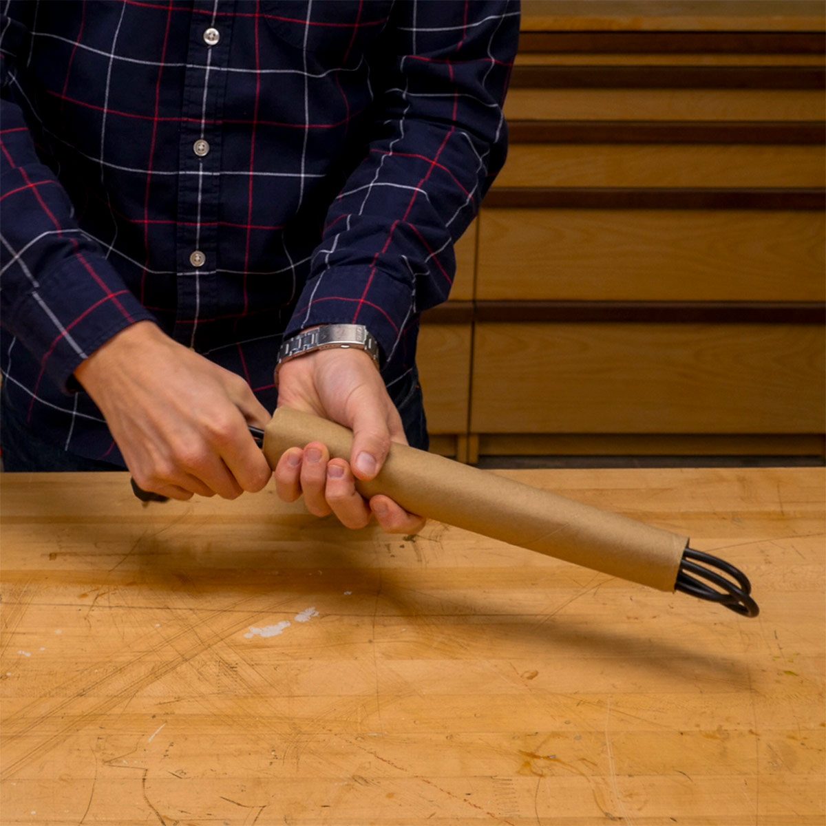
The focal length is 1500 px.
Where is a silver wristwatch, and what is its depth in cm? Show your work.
Position in the image: (329, 341)
Edge pixels: (278, 347), (372, 337)
Apparent span = √((372 − 278)² + (347 − 337)²) = 95 px
Real span ≈ 6.6 cm
Distance = focal length × real span ÷ apparent span = 1500 × 6.6 ÷ 95 = 104.2 cm
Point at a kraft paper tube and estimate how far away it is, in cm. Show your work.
Position in the image: (498, 506)
Edge pixels: (267, 427), (676, 569)
Apparent span = √((676 − 267)² + (569 − 427)²) = 433 px
Real span ≈ 27.2 cm
Distance = focal length × real span ÷ apparent span = 1500 × 27.2 ÷ 433 = 94.2 cm
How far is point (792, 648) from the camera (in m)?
0.96
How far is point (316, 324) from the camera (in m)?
1.05
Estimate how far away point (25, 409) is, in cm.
119.0
